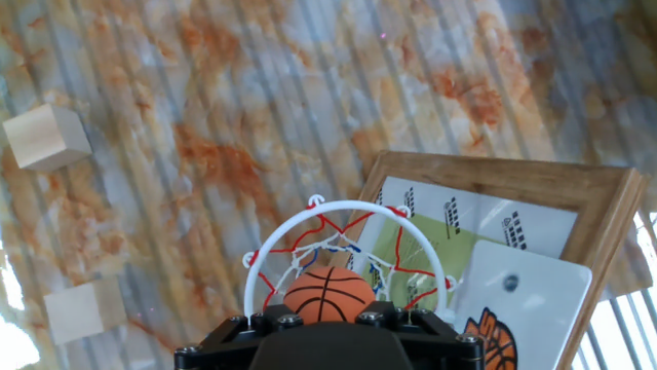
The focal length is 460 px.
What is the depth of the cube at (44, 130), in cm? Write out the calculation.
True span ≈ 7.2 cm
Edge pixels: (35, 109), (59, 166)
Apparent span = √((59 - 35)² + (166 - 109)²) = 62 px
Depth = focal length · true span / apparent span = 460 · 7.2 / 62 = 53.4 cm
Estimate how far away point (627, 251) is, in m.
0.579
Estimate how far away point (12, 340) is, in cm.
59.6
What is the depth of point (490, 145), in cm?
58.9
